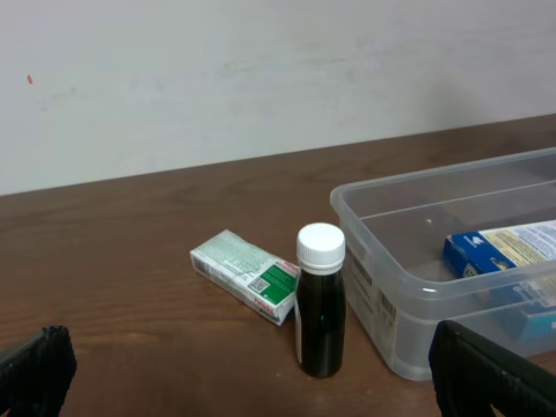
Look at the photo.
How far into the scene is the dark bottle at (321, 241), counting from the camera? Approximately 0.228 metres
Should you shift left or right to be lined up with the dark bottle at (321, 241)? Right
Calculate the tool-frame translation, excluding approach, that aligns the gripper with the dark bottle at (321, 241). 0.048 metres to the right; 0.046 metres down
